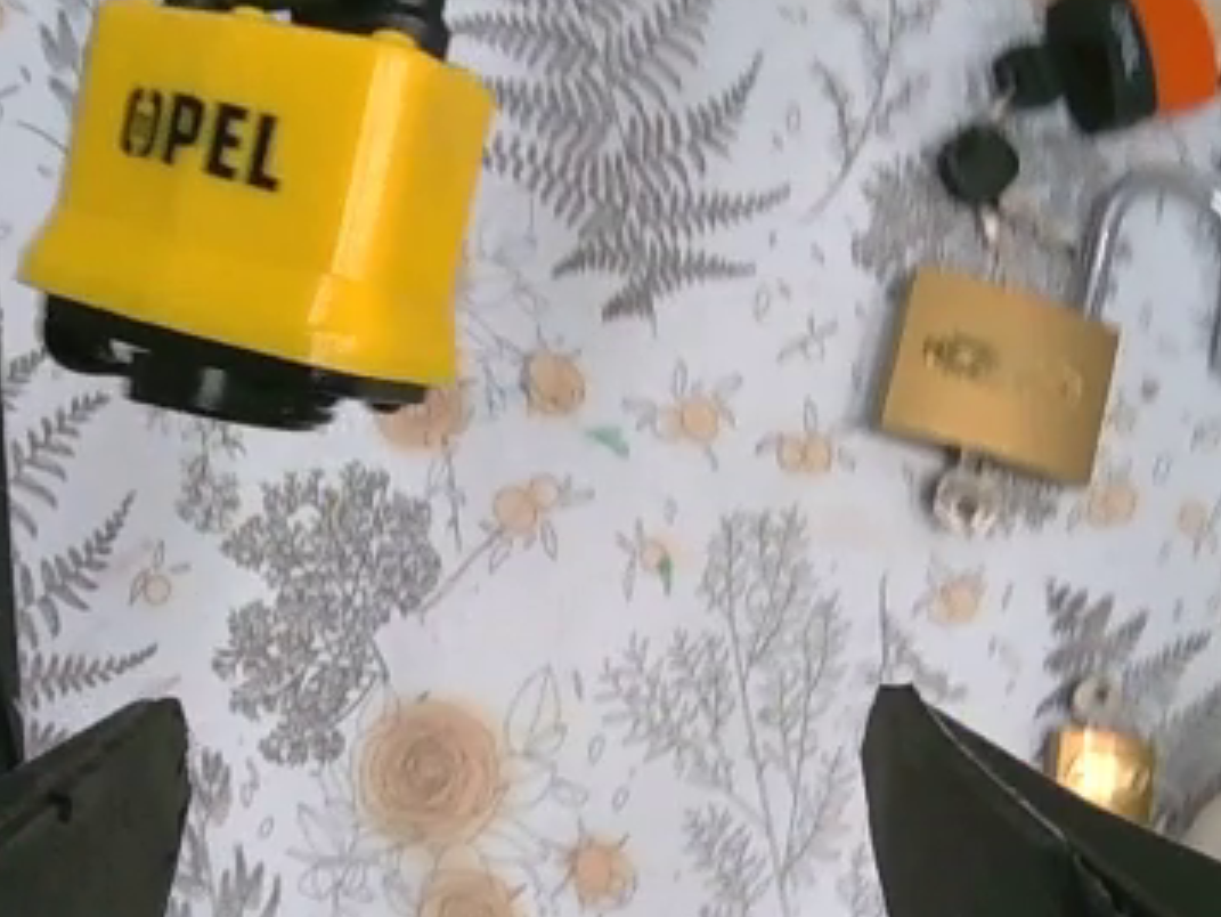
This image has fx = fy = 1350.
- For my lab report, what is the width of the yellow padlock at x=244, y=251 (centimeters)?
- I'd put it at 4.5 centimeters.
